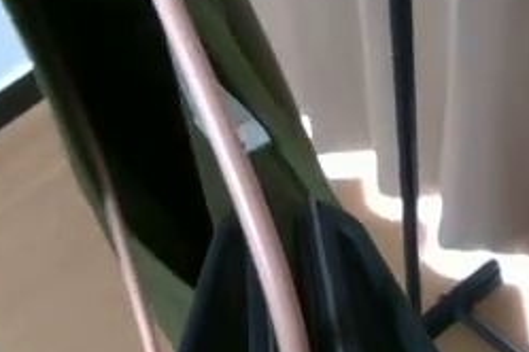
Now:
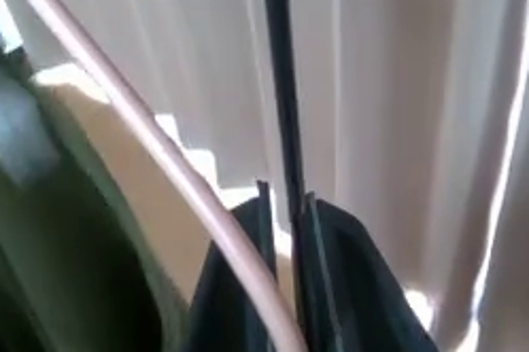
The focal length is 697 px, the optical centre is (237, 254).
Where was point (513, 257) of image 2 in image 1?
out of view
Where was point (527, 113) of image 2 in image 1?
out of view
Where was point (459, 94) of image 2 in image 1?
out of view
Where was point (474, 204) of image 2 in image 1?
out of view
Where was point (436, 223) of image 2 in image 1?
out of view
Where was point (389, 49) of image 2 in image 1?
out of view
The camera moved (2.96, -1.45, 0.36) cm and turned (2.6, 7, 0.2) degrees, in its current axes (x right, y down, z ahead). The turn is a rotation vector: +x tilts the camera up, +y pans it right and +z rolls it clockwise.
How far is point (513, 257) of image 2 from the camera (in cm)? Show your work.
Same point in image 1: out of view, so can't triangulate
Depth ≈ 88.5 cm
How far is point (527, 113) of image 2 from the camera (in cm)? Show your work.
Same point in image 1: out of view, so can't triangulate
Depth ≈ 70.7 cm
